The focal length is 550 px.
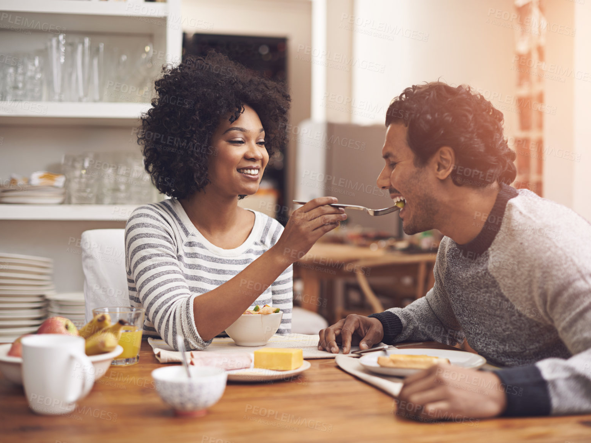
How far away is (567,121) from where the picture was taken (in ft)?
9.47

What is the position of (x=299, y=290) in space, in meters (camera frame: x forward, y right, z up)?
(5.54, 0.04, -0.70)

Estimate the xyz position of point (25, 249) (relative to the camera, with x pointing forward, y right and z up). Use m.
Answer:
(2.48, -1.21, -0.12)

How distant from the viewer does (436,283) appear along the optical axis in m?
1.42

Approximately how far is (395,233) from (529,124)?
4.85ft

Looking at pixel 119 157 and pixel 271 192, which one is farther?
pixel 271 192

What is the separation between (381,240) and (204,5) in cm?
403

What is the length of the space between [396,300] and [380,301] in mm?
271

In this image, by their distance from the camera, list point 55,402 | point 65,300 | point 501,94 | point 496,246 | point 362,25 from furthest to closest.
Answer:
1. point 362,25
2. point 501,94
3. point 65,300
4. point 496,246
5. point 55,402

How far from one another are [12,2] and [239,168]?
1.35 meters

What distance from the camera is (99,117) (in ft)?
7.41

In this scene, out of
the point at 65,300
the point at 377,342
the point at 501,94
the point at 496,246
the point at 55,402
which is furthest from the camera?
the point at 501,94

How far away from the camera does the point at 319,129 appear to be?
5708 millimetres

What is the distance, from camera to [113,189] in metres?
2.30

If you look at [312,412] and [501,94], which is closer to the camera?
[312,412]

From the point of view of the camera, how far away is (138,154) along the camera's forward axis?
240 centimetres

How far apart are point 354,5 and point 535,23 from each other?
265 centimetres

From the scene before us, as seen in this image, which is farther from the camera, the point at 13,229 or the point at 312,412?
the point at 13,229

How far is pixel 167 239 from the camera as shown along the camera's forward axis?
4.83ft

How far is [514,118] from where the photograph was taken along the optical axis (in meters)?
4.85

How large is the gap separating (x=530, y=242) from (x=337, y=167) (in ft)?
14.6

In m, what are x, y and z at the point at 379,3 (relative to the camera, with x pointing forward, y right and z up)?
(6.01, 0.92, 2.40)

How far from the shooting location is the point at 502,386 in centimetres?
84
